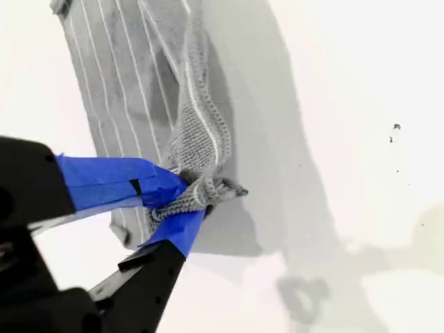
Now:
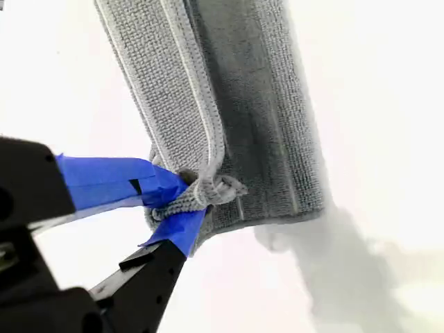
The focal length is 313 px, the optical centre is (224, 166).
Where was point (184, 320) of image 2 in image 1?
out of view
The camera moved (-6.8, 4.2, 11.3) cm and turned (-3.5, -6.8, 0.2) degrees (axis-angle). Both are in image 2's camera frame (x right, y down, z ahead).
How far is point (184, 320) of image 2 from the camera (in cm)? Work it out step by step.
Match in image 1: out of view, so can't triangulate
Depth by eye ~ 21.9 cm
